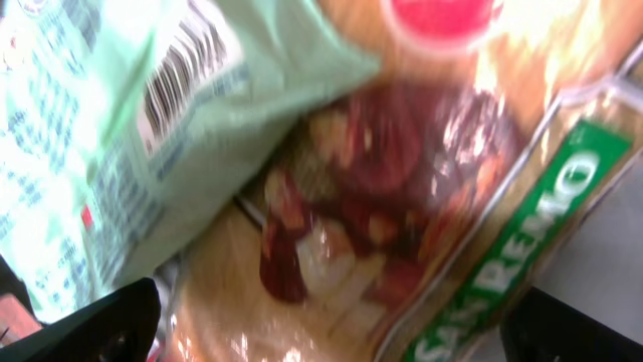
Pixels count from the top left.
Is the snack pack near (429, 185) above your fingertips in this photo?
Yes

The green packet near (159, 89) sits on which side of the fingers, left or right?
Left

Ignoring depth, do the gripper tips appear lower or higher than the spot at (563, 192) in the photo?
Lower

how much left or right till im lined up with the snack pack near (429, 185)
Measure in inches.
0.8 inches right

